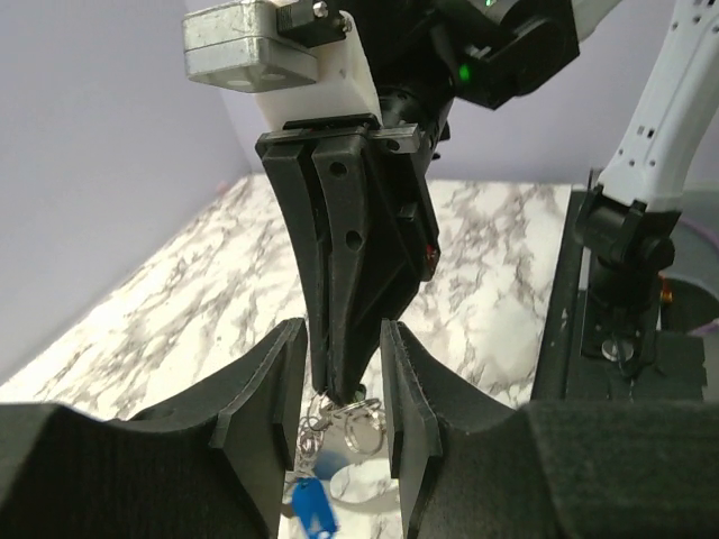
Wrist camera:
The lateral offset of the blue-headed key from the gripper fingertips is 2.2 cm left.
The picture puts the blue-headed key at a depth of 23.5 cm.
